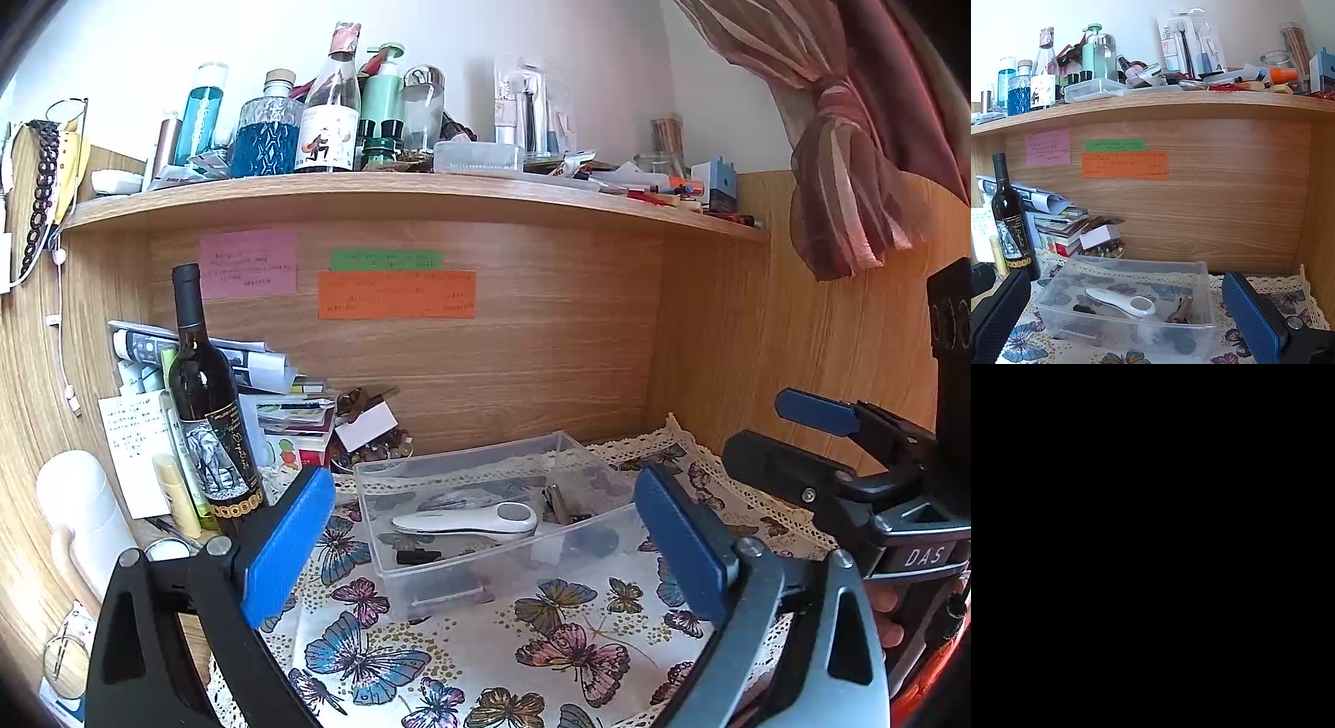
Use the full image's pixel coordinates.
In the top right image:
Estimate the real-world distance between the spot at (1223, 161) and the metal clip at (1181, 313). 0.303 m
Could you tell me how far apart the spot at (999, 256) and the dark wine bottle at (1012, 220) really are? 0.138 m
Range to the dark wine bottle at (1012, 220)? 0.387 m
Determine whether the metal clip at (1181, 313) is positioned farther from the camera than the spot at (1175, 209). Write 1 for yes and 0 for no. 0
What depth would a depth sensor at the camera report for the spot at (1072, 282)? 0.425 m
Looking at this photo, is the spot at (971, 128) farther from the camera than the spot at (999, 256)? Write 1 for yes and 0 for no. 0
How far is it from the spot at (1072, 282) over to the spot at (1175, 209)? 0.274 m
